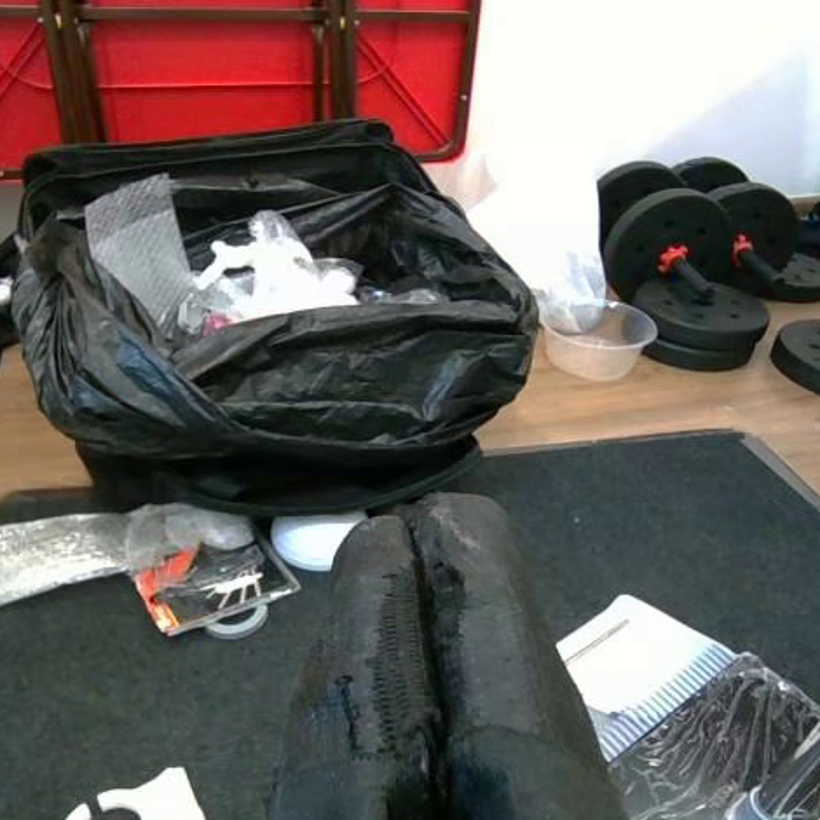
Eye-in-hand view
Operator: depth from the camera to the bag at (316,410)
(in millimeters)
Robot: 666 millimeters
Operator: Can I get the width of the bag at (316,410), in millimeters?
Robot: 483 millimeters
